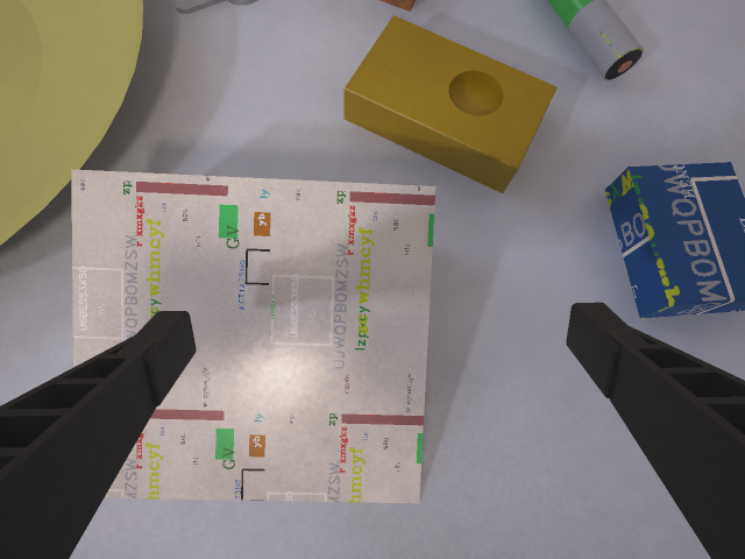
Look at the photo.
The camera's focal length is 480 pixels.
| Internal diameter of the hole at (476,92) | 22 millimetres |
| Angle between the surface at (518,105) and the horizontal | 0° |
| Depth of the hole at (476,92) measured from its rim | 6 millimetres |
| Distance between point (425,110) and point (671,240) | 103 millimetres |
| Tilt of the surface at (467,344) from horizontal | 0° |
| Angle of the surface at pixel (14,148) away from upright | 66° |
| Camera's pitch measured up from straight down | 19° |
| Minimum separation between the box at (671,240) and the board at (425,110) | 37 millimetres |
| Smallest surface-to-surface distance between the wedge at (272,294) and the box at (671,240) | 82 millimetres |
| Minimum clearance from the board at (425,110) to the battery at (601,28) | 34 millimetres |
